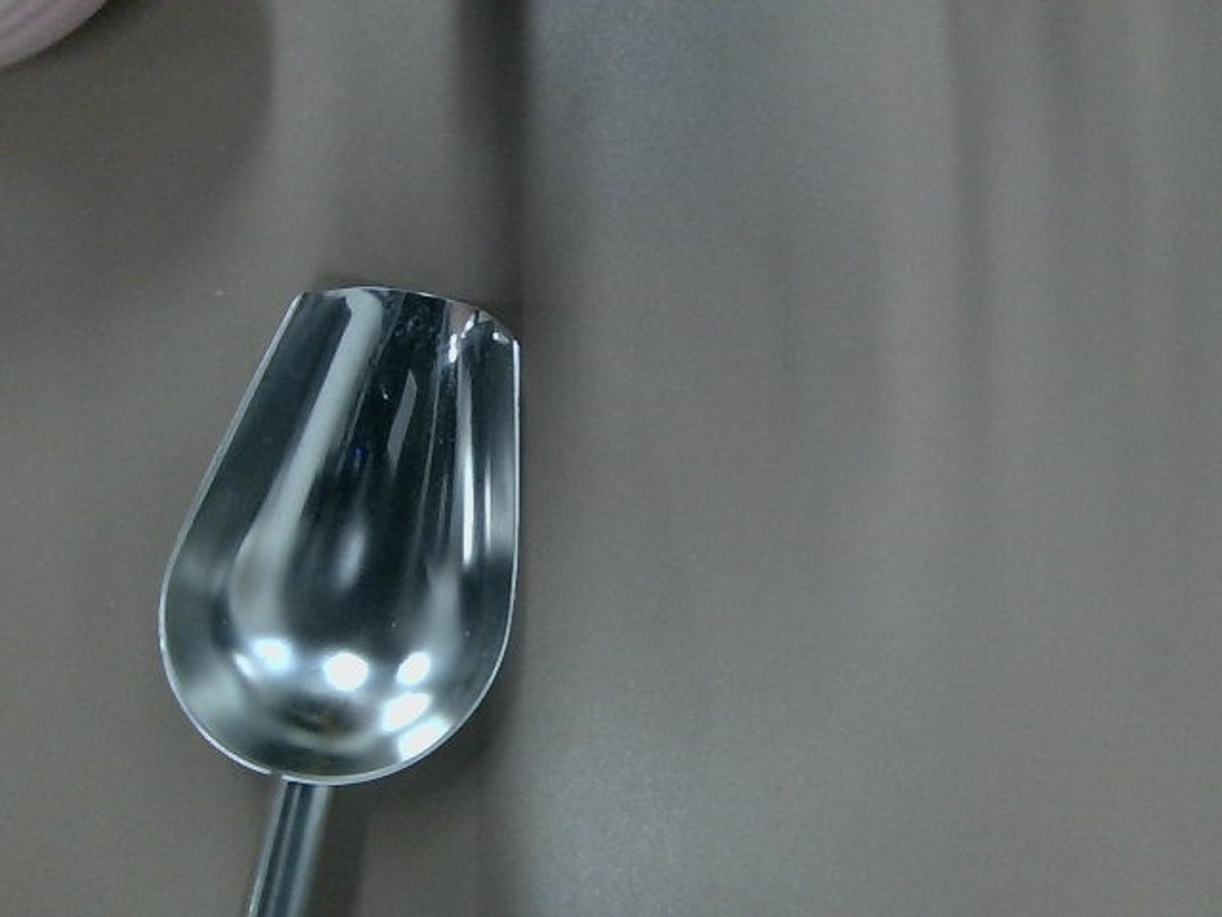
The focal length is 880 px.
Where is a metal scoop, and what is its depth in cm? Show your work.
Location: (354, 554)
Edges: (160, 590), (513, 615)
Span in the image = sqrt((513 - 160)^2 + (615 - 590)^2) = 354 px
Physical span: about 10.0 cm
Depth = focal length * physical span / span in the image = 880 * 10.0 / 354 = 24.9 cm
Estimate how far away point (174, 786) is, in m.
0.287
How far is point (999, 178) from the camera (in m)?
0.293
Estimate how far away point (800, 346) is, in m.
0.292
